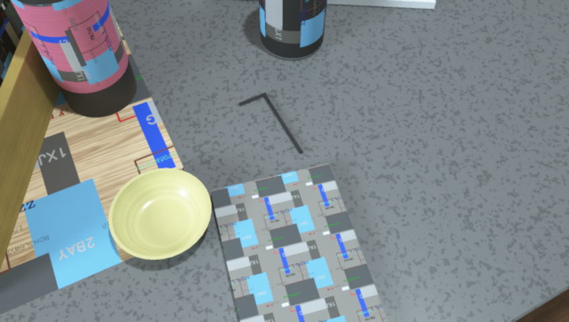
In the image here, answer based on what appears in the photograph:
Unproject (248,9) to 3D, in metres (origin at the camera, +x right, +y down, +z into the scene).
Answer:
(-0.044, -0.186, 0.634)

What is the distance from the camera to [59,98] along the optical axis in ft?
1.825

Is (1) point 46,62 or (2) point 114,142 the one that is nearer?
(1) point 46,62

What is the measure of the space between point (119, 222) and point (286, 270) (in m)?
0.155

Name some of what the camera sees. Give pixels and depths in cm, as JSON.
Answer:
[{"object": "bowl", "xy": [160, 213], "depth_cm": 47.9}, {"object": "hex key", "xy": [277, 116], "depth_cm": 54.2}]

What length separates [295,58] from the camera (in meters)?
0.584

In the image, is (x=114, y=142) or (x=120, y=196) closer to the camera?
(x=120, y=196)

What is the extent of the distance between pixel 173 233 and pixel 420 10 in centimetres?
40.4

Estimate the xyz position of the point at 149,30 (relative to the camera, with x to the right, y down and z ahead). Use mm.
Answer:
(-161, -155, 613)

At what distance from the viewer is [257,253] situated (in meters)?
0.453

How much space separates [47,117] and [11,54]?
8.3 centimetres

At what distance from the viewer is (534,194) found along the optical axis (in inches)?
19.64

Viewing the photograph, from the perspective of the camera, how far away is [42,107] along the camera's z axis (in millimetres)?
523

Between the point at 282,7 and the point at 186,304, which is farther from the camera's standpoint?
the point at 282,7

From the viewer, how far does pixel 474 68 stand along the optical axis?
1.920 ft

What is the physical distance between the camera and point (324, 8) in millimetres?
550

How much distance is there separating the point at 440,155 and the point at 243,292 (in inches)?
9.49

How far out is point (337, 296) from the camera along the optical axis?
1.420 ft
